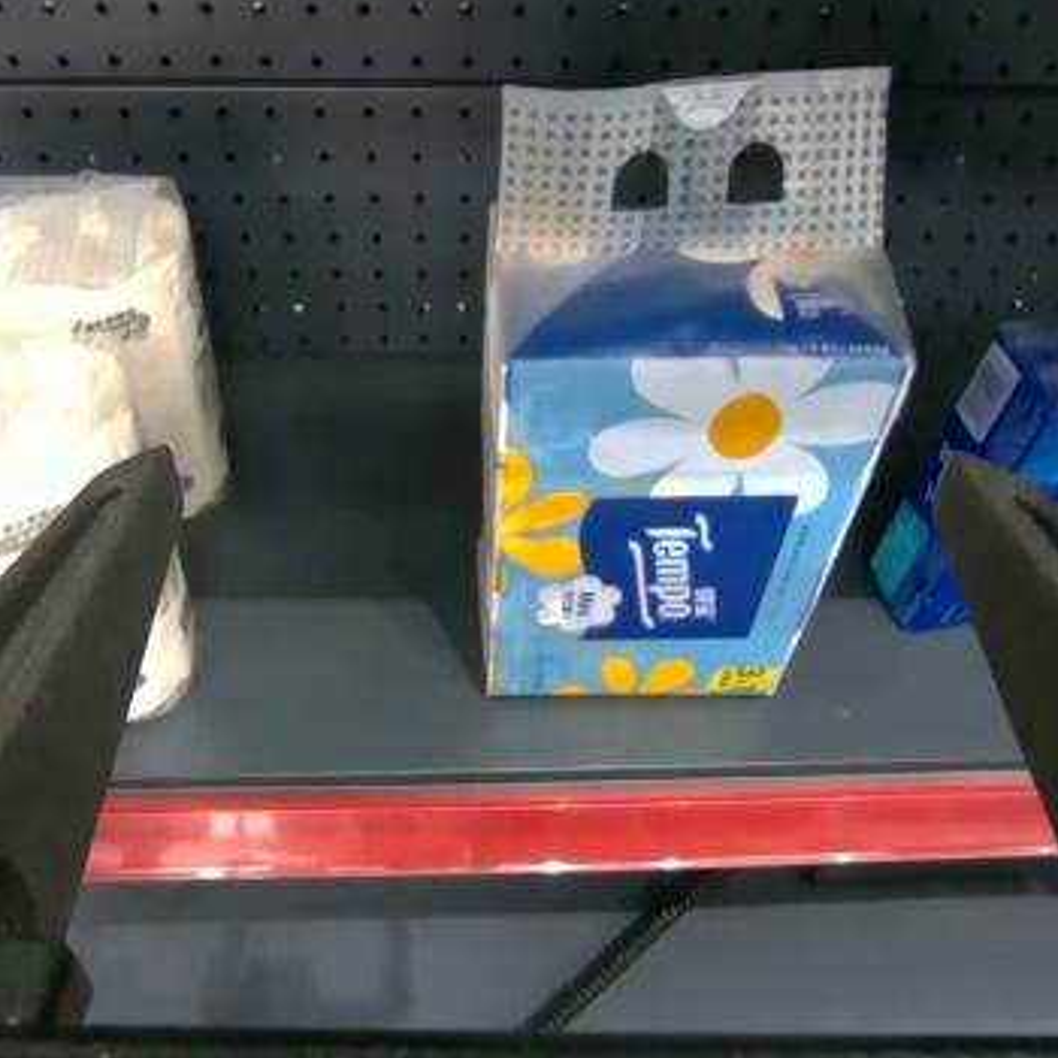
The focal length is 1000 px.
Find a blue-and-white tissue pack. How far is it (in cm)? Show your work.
Pixel: (699, 337)
Opposite edges: (488, 382), (908, 382)
Size in pixels = 908 - 488 = 420 px
Real size ≈ 13.7 cm
Distance = focal length * real size / size in pixels = 1000 * 13.7 / 420 = 32.6 cm
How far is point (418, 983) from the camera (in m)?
0.758
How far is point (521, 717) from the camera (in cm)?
45.3
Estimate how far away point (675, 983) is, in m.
0.757
